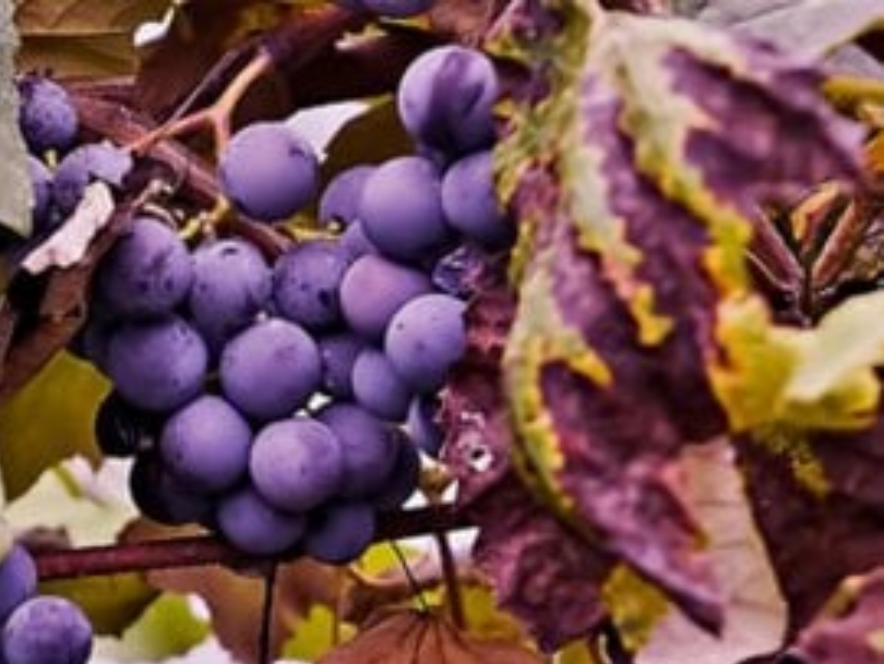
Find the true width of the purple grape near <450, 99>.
~0.6 inches

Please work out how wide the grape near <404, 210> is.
~0.7 inches

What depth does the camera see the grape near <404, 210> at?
~28.1 inches

